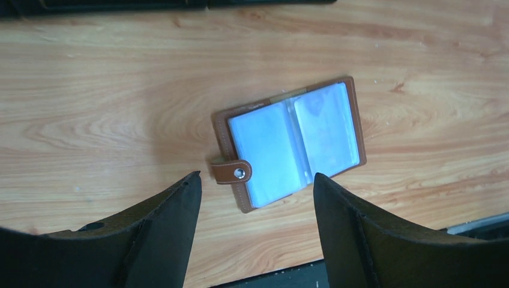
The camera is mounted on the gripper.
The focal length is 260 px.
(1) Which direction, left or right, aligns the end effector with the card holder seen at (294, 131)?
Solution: Right.
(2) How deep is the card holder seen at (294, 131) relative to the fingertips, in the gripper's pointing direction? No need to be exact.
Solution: Around 0.10 metres.
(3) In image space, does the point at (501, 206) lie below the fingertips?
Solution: Yes.
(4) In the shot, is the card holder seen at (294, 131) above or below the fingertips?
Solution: Above.
